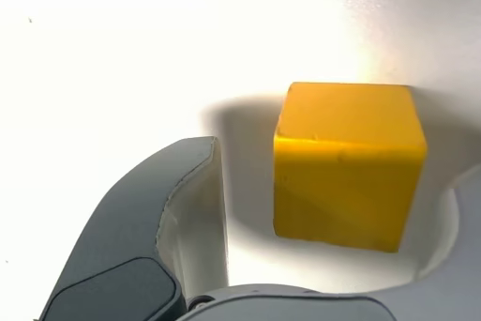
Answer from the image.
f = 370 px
How much distance separates the camera from the yellow cube?
A. 100 mm
B. 64 mm
Answer:
A.
What's the yellow cube's width?
A. 57 mm
B. 39 mm
C. 26 mm
Answer:
B.
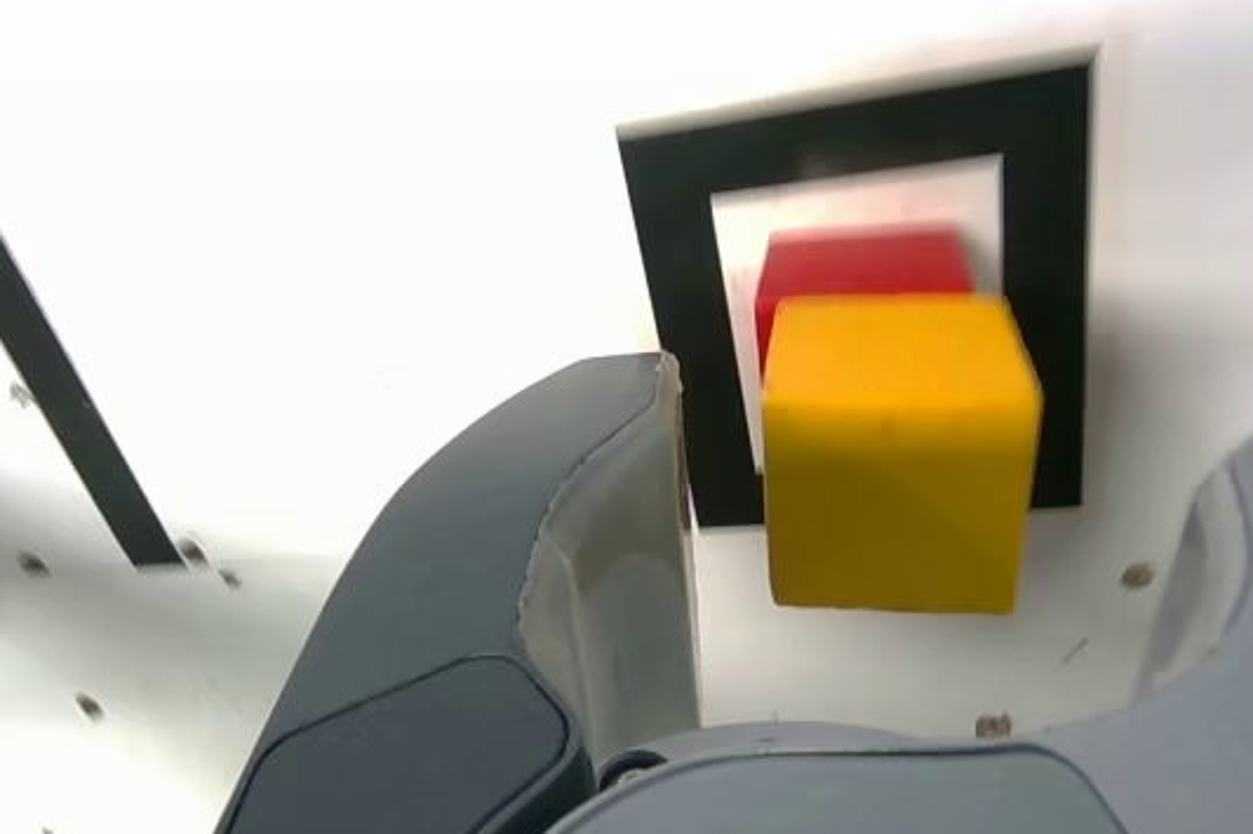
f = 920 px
How much distance separates the camera from the red cube at (859, 264)?
A. 185 mm
B. 372 mm
Answer:
A.
